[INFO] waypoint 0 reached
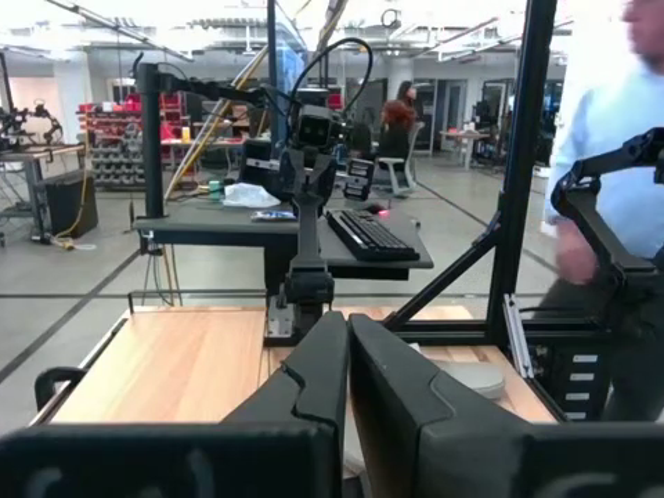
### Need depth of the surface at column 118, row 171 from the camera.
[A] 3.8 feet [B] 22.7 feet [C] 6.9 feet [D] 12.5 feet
[D]

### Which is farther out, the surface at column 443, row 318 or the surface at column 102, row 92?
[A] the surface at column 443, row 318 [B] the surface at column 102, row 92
[B]

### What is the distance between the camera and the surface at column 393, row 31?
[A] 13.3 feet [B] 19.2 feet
[A]

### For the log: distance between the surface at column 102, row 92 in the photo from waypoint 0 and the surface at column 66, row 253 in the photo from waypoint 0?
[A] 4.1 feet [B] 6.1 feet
[B]

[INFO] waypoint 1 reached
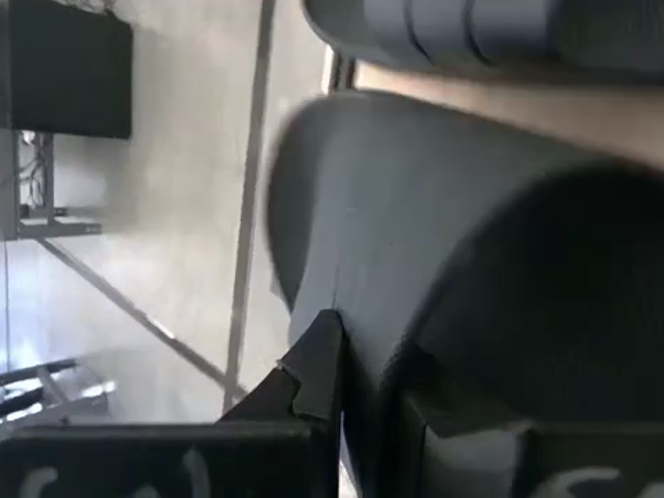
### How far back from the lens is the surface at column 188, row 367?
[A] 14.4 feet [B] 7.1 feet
[B]

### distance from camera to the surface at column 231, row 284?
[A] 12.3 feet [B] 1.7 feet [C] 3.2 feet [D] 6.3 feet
[D]

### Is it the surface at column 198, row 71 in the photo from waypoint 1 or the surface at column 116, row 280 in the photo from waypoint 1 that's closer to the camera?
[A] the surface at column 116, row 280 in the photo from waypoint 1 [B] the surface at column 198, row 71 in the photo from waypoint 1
[B]

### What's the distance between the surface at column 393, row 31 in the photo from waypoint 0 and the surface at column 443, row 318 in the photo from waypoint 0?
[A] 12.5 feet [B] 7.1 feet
[A]

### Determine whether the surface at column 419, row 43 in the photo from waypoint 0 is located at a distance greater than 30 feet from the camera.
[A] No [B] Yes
[A]

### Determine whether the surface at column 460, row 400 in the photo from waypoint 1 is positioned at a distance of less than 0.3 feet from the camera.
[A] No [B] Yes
[B]

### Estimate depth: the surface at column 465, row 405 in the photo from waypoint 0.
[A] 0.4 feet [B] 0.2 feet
[B]

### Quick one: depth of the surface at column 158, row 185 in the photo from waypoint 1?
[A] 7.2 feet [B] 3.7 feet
[A]

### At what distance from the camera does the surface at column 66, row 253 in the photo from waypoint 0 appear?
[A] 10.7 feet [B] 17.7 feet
[A]

